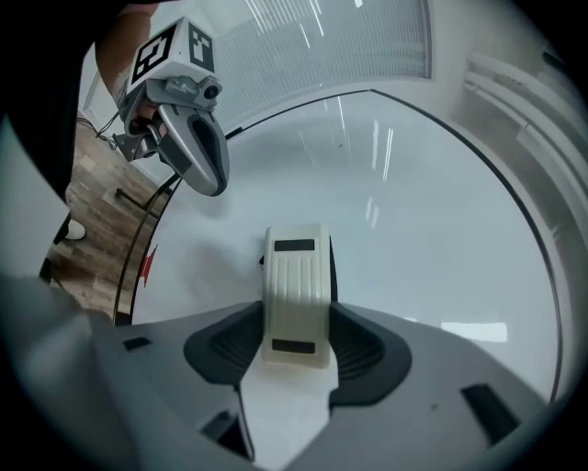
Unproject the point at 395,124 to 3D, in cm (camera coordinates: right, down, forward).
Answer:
(21.2, -23.3, 20.9)

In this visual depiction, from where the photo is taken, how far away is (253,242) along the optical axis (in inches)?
7.01

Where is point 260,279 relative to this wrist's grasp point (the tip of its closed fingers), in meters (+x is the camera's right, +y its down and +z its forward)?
(-0.032, -0.003, 0.043)

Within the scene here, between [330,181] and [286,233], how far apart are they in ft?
0.39

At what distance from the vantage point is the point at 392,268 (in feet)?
0.36

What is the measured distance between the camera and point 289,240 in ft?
0.34

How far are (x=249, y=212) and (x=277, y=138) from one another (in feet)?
0.81

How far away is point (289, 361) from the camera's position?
8.3 cm

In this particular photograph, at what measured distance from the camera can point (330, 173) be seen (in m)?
0.19

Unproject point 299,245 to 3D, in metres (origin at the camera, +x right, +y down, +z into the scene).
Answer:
(0.003, 0.008, 0.103)

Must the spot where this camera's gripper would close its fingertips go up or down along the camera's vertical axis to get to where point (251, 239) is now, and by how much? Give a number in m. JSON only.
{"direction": "up", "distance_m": 0.046}

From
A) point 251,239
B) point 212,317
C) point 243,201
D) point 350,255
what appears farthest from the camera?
point 243,201

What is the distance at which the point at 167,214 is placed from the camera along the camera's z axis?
13.93 inches

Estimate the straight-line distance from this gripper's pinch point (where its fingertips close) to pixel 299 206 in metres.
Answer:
0.12

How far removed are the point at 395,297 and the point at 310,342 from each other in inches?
3.16

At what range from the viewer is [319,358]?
0.08 metres

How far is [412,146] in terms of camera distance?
0.17 m

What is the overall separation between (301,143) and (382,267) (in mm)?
281

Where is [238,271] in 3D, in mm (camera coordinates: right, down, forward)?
(-72, 47, 164)

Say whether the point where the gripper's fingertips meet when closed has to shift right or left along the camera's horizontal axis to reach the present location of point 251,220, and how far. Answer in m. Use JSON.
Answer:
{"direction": "left", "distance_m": 0.059}

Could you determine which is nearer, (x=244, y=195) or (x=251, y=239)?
(x=251, y=239)

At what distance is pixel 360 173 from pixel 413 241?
11.4cm

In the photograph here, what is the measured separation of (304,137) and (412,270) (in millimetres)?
319

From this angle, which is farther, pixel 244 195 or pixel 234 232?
pixel 244 195

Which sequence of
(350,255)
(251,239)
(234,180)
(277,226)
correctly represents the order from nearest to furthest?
(277,226)
(350,255)
(251,239)
(234,180)

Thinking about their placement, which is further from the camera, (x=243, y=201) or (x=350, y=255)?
(x=243, y=201)

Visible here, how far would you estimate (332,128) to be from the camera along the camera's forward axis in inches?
10.36
